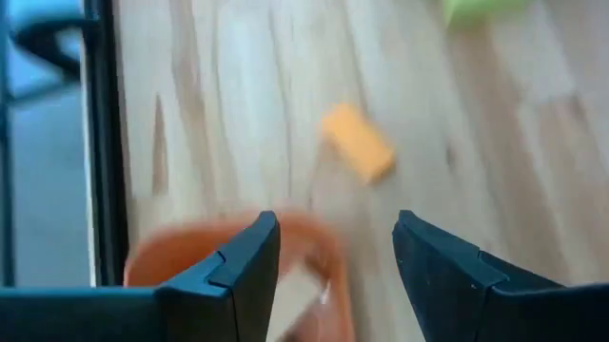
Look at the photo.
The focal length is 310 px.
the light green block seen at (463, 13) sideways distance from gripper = 123 mm to the right
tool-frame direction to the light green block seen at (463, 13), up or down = up
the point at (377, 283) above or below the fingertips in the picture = below
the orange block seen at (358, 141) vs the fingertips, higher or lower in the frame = higher
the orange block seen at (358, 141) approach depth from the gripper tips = 133 mm
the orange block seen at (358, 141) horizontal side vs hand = right
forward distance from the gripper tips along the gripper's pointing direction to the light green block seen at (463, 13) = 197 mm
